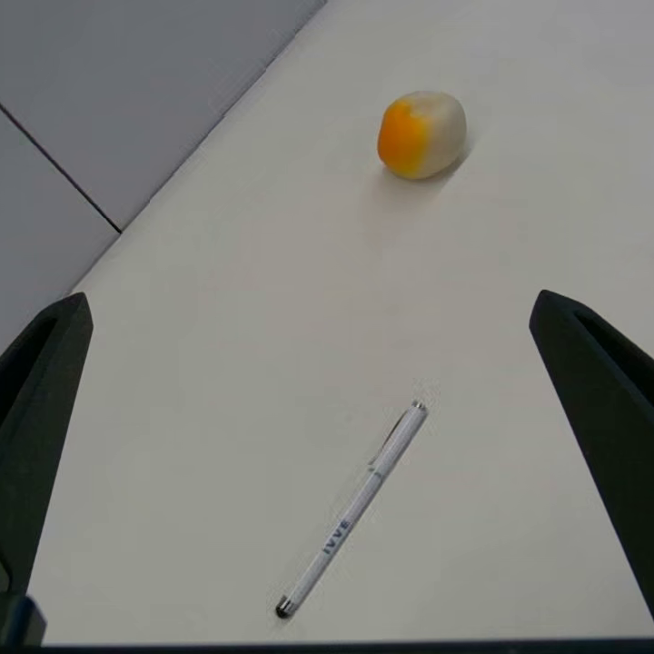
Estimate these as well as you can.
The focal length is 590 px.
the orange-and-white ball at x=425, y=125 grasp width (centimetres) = 6
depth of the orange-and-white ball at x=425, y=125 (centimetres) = 39
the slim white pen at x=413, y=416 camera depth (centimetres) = 34
